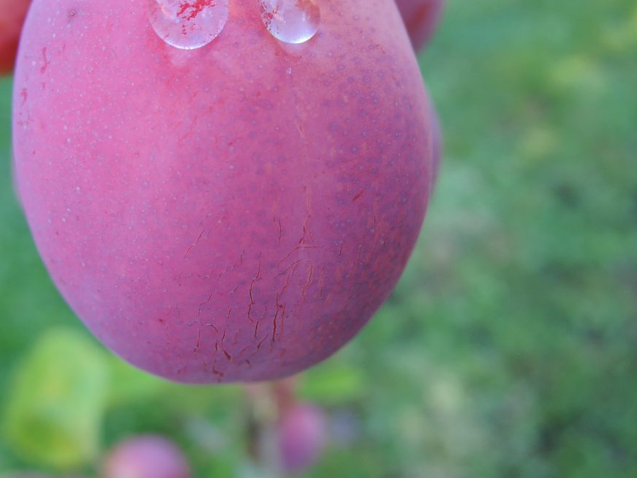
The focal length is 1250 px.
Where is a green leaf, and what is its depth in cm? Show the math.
Location: (57, 400)
Edges: (44, 465), (72, 330)
Size in the image = sqrt((72 - 44)^2 + (465 - 330)^2) = 138 px
Actual size: about 3.0 cm
Distance = focal length * actual size / size in the image = 1250 * 3.0 / 138 = 27.2 cm
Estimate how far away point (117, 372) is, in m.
0.295
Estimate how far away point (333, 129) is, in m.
0.137
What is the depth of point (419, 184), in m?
0.145
